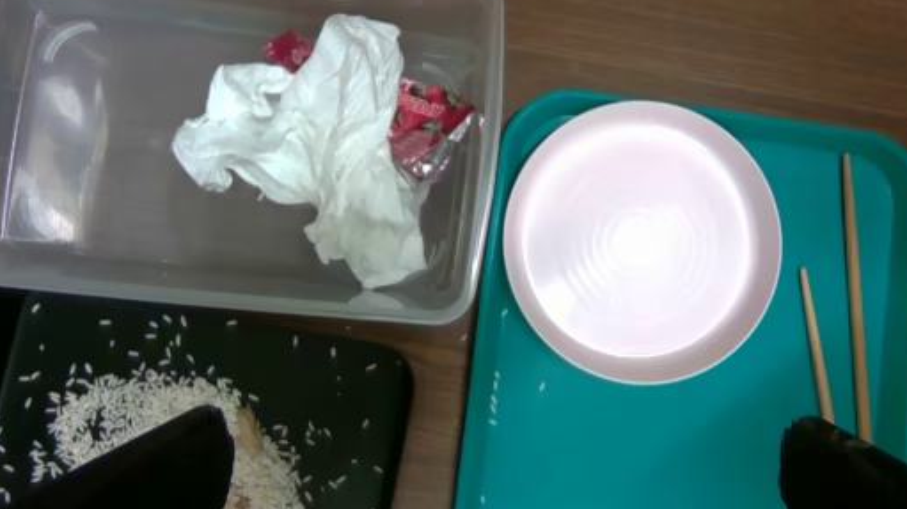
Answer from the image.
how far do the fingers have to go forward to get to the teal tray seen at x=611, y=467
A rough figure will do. Approx. 208 millimeters
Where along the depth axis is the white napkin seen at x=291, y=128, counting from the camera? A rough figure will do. Approx. 345 millimeters
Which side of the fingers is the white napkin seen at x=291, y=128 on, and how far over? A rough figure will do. Left: 130 millimeters
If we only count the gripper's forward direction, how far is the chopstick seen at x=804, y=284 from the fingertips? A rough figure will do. Approx. 278 millimeters
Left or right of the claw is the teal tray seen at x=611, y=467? Right
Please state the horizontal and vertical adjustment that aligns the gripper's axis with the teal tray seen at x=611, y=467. Right: 69 millimeters, down: 238 millimeters
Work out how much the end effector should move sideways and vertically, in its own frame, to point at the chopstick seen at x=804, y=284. Right: 209 millimeters, down: 137 millimeters
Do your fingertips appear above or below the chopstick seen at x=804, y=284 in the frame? Below
